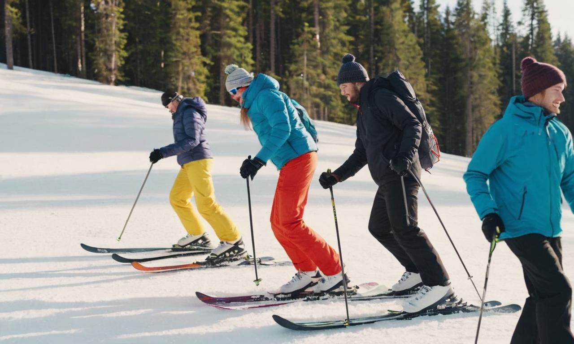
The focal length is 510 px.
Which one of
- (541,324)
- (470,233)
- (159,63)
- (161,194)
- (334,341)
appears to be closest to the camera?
(541,324)

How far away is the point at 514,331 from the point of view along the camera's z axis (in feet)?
9.16

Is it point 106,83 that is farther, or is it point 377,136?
point 106,83

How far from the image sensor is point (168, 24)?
36406 mm

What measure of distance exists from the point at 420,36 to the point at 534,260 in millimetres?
53291

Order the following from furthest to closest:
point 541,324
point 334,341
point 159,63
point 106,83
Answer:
1. point 159,63
2. point 106,83
3. point 334,341
4. point 541,324

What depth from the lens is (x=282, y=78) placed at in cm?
4109

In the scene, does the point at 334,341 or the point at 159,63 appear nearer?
the point at 334,341

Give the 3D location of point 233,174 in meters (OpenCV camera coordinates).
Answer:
(-1.07, 0.06, 10.34)

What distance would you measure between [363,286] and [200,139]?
235 cm

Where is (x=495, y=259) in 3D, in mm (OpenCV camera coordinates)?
(2229, 938, 5500)

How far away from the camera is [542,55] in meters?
50.3

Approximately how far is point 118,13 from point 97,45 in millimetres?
2831

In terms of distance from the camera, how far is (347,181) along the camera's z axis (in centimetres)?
1038

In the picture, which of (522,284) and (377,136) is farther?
(522,284)

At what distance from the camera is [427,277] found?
3.75m

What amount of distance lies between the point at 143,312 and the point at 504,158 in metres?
2.76

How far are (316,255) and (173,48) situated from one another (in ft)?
105

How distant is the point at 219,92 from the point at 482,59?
2127cm

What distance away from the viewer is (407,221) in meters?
3.62

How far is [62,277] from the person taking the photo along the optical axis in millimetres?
4727

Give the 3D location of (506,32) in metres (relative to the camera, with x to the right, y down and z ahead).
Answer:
(24.03, -15.27, 56.38)

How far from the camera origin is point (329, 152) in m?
13.3
